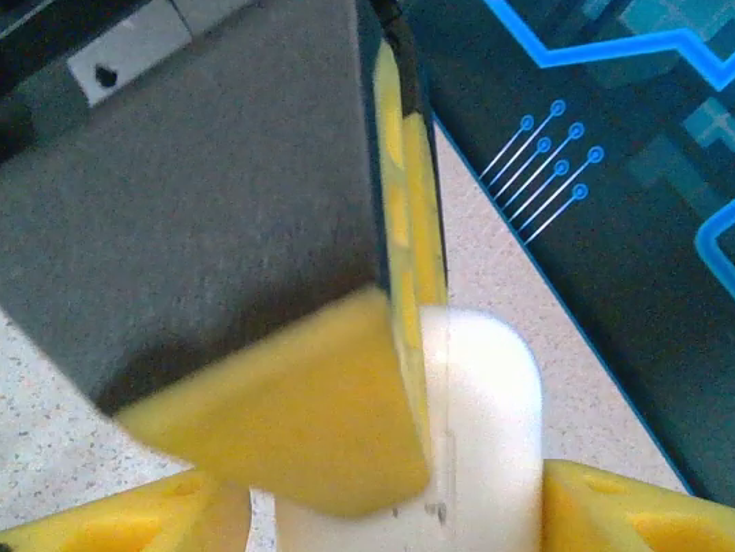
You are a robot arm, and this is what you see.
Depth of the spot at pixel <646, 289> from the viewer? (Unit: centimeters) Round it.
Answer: Approx. 55 centimeters.
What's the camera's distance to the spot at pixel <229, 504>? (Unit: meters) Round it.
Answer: Approx. 0.08 meters.
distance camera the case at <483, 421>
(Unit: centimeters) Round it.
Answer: Approx. 8 centimeters.
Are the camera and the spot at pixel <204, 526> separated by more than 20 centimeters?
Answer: No.
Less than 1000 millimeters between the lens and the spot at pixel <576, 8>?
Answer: Yes.
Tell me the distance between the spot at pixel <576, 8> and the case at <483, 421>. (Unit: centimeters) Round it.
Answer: Approx. 63 centimeters.
